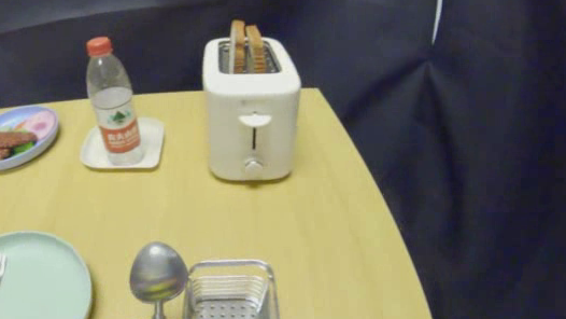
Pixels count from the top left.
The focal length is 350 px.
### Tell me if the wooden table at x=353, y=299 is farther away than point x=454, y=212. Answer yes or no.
No.

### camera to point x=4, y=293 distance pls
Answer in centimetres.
28.3 cm.

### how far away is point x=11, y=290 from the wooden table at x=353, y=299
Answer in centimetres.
41.1 cm.

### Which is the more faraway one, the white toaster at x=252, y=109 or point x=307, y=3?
Point x=307, y=3.

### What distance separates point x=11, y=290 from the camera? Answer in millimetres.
289 mm.

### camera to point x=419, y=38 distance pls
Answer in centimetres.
82.4 cm.

